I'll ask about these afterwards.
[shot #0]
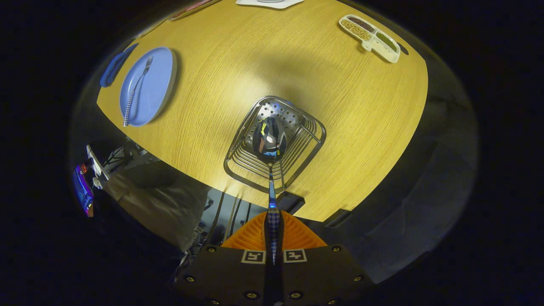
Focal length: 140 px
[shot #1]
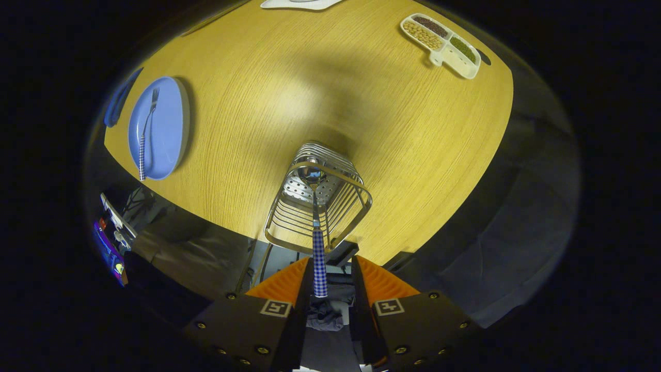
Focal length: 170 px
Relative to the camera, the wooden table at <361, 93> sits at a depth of 6.5 in.
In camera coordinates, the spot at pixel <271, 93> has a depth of 6.1 in.
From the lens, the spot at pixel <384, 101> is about 6.8 in away.
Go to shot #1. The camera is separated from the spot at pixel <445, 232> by 12.4 in.
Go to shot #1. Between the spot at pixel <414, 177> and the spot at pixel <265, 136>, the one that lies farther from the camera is the spot at pixel <414, 177>.
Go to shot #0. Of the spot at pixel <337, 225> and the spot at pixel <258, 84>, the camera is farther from the spot at pixel <337, 225>.
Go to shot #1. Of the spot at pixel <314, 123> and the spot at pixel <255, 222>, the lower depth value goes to the spot at pixel <314, 123>.
